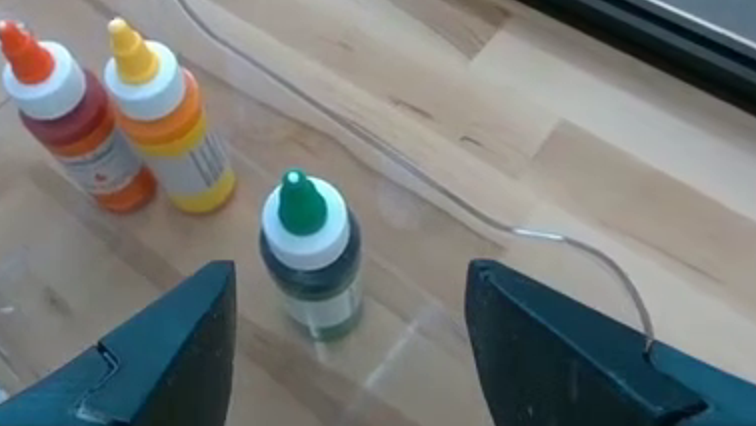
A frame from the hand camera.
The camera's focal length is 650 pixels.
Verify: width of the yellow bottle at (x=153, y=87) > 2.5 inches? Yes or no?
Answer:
No
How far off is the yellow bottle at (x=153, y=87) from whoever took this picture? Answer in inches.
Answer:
9.3 inches
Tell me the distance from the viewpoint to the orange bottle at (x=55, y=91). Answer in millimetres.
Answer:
242 millimetres
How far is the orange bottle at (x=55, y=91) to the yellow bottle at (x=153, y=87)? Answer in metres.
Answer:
0.039 metres
